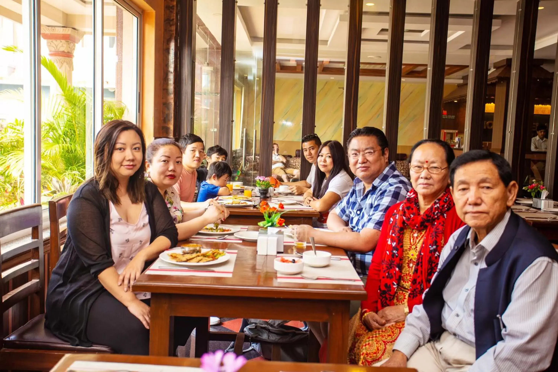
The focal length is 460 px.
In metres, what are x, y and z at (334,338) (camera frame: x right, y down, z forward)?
(0.20, 0.56, 1.68)

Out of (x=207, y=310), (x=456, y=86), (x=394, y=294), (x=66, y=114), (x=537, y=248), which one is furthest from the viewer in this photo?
(x=456, y=86)

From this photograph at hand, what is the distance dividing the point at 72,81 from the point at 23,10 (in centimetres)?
77

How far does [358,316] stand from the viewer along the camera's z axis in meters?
2.12

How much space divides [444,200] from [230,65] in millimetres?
4402

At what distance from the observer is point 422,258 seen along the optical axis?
2.02 meters

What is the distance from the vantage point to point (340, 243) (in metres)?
2.33

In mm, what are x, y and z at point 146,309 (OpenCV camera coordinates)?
(-546, 509, 1885)

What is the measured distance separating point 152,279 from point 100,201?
55 cm

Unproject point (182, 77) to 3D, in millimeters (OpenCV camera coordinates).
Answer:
(-1251, -1407, 5910)

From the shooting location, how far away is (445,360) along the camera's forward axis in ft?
5.16

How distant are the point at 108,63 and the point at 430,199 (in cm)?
367

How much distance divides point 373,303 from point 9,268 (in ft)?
6.41

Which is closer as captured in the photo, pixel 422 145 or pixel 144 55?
pixel 422 145

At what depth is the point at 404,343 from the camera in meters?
1.63

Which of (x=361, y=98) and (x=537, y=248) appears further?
(x=361, y=98)

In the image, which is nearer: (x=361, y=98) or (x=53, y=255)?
(x=53, y=255)

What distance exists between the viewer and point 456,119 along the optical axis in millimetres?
6512

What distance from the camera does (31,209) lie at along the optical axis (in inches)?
83.7

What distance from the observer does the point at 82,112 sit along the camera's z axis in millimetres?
4062

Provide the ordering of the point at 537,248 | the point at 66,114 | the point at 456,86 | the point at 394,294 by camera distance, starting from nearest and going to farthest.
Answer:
the point at 537,248 → the point at 394,294 → the point at 66,114 → the point at 456,86

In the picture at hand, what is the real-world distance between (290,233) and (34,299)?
1481mm

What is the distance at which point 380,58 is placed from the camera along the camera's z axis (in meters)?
6.05
